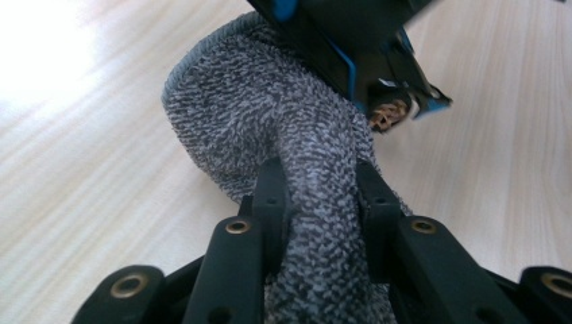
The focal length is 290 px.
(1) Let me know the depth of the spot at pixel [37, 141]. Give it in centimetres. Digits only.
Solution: 16
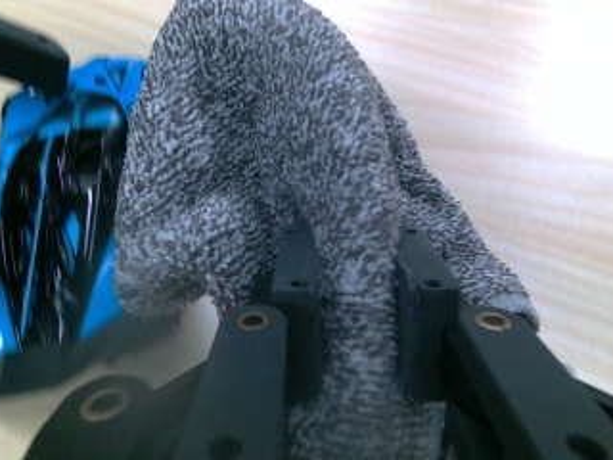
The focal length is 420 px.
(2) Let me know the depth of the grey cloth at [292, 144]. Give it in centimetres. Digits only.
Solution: 8
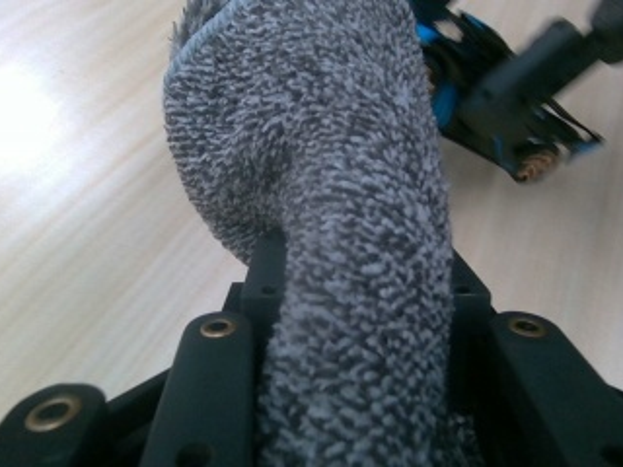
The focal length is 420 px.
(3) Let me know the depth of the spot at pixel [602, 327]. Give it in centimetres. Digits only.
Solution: 19
